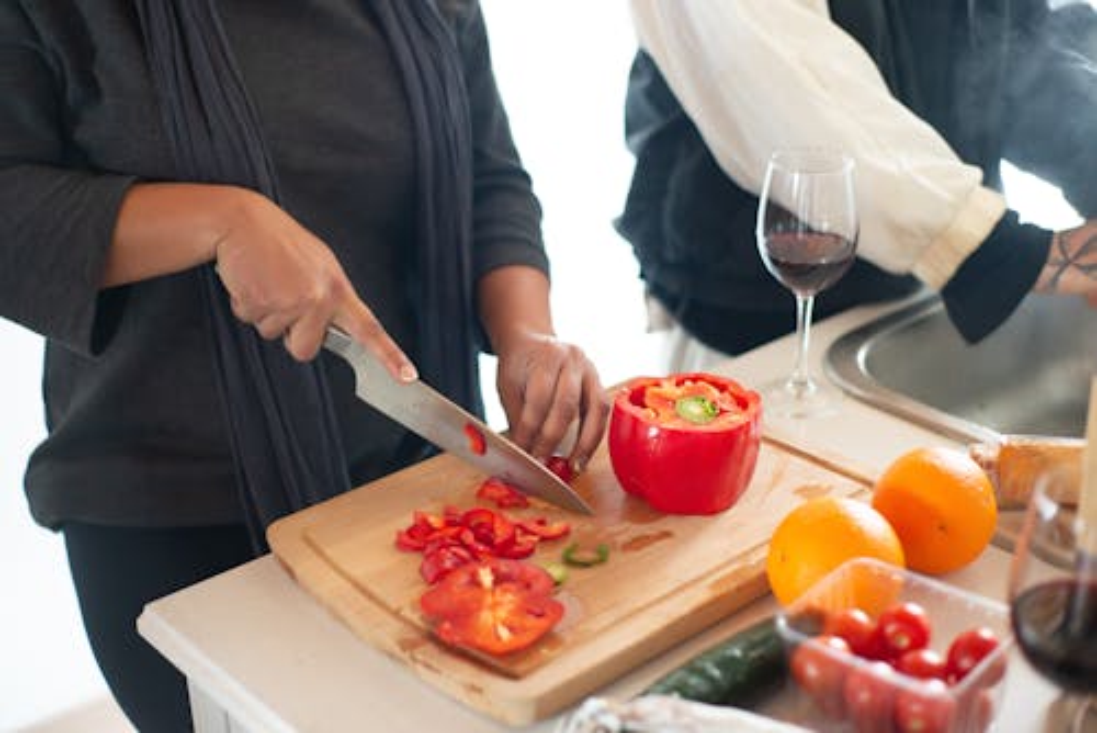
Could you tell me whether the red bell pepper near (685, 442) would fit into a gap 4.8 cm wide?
No.

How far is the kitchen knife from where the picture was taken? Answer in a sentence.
The distance between the camera and the kitchen knife comes out to 126 cm.

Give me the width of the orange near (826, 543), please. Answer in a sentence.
The orange near (826, 543) has a width of 7 cm.

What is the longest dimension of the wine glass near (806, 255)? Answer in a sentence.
Judging from the image, the wine glass near (806, 255) is about 18 cm long.

